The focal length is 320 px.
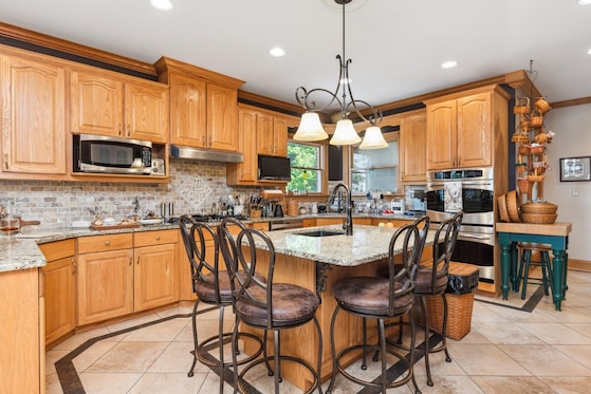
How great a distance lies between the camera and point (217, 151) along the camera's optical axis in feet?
12.8

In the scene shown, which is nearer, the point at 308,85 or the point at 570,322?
the point at 570,322

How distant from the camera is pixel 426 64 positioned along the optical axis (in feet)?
11.7

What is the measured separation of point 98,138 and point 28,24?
3.40 ft

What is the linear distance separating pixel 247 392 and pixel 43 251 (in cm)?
175

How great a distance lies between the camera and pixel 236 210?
426 cm

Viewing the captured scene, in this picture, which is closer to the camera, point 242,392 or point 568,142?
point 242,392

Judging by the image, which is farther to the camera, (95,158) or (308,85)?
(308,85)

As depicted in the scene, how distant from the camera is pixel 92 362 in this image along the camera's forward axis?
2.27m

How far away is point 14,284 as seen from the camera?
145 cm

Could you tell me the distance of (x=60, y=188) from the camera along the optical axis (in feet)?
10.1

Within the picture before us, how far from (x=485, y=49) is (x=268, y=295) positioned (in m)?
3.23

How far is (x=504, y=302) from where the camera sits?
353cm

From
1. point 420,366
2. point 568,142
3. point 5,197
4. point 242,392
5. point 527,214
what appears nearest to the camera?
point 242,392

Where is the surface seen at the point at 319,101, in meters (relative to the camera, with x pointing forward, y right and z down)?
(5.01, 0.38, -1.48)

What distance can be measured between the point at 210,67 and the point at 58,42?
54.7 inches

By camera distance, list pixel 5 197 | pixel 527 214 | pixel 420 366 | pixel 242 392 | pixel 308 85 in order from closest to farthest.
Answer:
pixel 242 392 < pixel 420 366 < pixel 5 197 < pixel 527 214 < pixel 308 85

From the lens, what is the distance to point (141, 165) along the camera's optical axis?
3260mm

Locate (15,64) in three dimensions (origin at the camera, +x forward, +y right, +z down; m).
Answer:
(2.63, -2.30, -1.08)

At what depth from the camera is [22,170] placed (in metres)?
2.67

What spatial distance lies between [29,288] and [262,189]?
11.1 ft

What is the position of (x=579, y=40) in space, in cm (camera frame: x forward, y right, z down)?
(302, 265, -146)

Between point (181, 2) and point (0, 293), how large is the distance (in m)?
2.17
